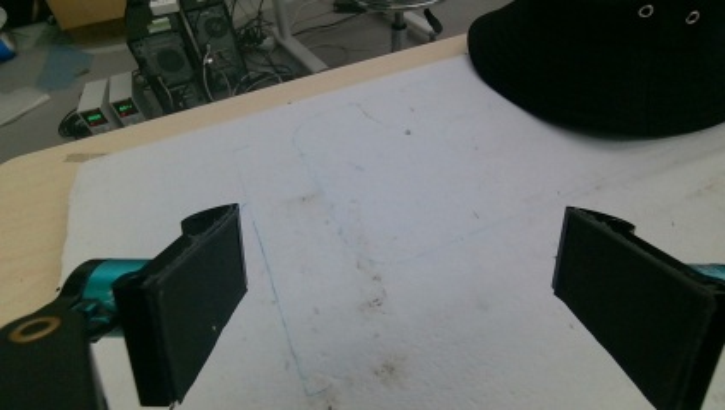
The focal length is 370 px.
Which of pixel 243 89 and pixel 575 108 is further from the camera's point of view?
pixel 243 89

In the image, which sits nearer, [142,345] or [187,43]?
[142,345]

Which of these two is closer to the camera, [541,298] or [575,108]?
[541,298]

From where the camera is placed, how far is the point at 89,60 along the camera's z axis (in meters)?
1.822

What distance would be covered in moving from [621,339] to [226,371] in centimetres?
18.0

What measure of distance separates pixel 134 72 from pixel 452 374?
1.651 meters

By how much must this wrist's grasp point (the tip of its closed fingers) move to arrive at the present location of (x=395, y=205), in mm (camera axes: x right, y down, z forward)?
(14, -5, 148)

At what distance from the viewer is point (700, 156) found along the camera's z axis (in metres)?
0.272

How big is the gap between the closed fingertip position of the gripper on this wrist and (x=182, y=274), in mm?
63

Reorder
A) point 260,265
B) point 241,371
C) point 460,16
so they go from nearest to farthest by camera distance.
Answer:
point 241,371, point 260,265, point 460,16

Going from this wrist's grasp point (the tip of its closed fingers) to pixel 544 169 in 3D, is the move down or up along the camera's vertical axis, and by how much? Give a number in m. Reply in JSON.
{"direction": "up", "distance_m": 0.032}

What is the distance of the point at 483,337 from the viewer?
7.71 inches

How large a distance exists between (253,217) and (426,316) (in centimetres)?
13.6

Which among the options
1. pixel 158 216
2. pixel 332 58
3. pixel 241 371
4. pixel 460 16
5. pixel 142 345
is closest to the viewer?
pixel 142 345

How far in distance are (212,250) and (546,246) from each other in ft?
0.693

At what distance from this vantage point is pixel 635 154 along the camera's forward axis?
0.914 ft

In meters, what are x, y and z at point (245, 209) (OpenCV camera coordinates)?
(-0.083, 0.004, 0.267)

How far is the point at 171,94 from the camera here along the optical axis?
127.4 centimetres

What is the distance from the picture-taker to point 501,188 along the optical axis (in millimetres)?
264

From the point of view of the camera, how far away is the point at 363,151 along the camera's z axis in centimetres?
30.1

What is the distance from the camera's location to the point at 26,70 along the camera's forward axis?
179.2 cm

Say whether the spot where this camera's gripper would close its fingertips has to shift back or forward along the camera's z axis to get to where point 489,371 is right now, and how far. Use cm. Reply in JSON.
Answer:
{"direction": "forward", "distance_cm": 7.2}

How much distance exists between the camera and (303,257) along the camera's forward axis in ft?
0.777

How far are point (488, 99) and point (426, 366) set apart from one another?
0.245 meters

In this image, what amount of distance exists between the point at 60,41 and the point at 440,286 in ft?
8.589

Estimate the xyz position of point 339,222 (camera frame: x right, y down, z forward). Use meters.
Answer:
(-0.015, 0.013, 0.253)

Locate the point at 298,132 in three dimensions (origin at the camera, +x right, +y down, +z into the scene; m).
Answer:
(-0.054, -0.062, 0.322)
